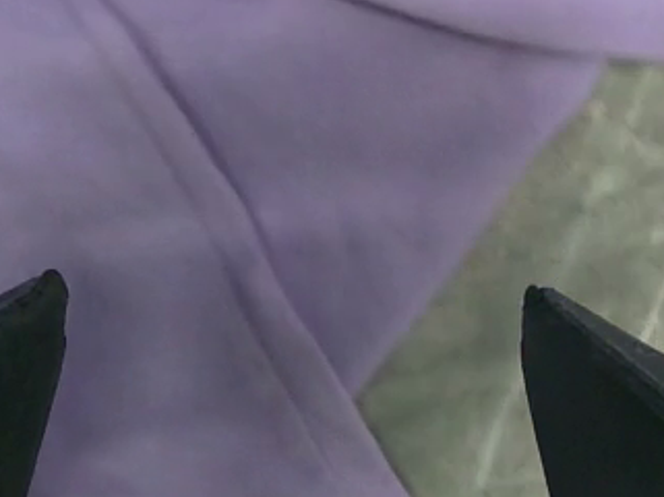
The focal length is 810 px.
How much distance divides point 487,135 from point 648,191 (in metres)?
0.047

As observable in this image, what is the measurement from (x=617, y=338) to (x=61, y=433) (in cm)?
11.6

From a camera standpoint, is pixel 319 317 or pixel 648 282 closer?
pixel 319 317

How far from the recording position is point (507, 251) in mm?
191

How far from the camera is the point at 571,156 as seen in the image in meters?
0.189

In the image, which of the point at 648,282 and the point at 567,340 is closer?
the point at 567,340

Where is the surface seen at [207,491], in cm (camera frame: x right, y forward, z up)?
(-2.8, 18.5, -5.4)

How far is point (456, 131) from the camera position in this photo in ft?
0.587

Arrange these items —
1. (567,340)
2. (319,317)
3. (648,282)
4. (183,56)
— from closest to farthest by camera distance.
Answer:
1. (567,340)
2. (183,56)
3. (319,317)
4. (648,282)

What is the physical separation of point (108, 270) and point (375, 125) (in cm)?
6.4

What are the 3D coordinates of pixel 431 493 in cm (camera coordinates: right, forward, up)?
(2.4, 20.2, -6.0)

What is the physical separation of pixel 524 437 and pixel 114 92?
5.08 inches

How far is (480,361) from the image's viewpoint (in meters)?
0.196

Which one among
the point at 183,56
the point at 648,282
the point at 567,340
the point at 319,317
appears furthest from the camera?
the point at 648,282

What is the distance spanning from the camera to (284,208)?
6.80 inches

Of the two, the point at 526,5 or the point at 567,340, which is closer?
the point at 567,340

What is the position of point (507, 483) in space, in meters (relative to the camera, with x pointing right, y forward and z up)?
(0.044, 0.208, -0.059)

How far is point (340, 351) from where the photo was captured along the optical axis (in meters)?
0.185

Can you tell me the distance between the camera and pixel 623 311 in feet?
0.671

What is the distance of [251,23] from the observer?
0.161 meters

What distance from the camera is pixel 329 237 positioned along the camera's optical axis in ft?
0.581

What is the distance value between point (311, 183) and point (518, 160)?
4.9 cm

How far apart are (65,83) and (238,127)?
35 millimetres
